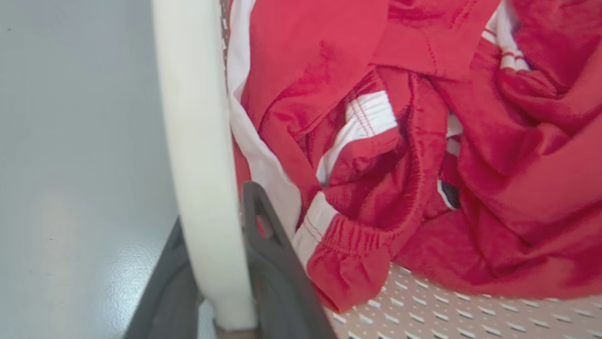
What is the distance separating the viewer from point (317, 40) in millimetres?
166

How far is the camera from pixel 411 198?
0.610 feet

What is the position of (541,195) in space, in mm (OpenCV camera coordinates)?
(114, 12, 192)

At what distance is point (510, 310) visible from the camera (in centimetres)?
18.5

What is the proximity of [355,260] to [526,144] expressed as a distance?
10.3 centimetres

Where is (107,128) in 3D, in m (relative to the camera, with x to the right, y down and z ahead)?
(-0.191, -0.041, 0.332)

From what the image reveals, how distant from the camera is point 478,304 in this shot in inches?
7.29

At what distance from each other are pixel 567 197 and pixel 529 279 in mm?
43

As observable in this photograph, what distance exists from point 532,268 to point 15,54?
0.414 meters

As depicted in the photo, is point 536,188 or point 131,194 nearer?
point 536,188

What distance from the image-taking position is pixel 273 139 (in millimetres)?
166

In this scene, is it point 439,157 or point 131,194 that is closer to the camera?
point 439,157

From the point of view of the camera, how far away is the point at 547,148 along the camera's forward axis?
0.192 metres

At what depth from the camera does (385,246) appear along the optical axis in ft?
0.595

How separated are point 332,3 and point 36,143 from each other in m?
0.300

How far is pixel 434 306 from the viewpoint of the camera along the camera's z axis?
18.2cm

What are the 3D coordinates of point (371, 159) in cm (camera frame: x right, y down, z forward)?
(3.5, -0.5, 19.2)

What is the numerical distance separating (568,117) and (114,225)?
36.1cm

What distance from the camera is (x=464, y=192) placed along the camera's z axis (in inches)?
8.15

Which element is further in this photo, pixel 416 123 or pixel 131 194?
pixel 131 194
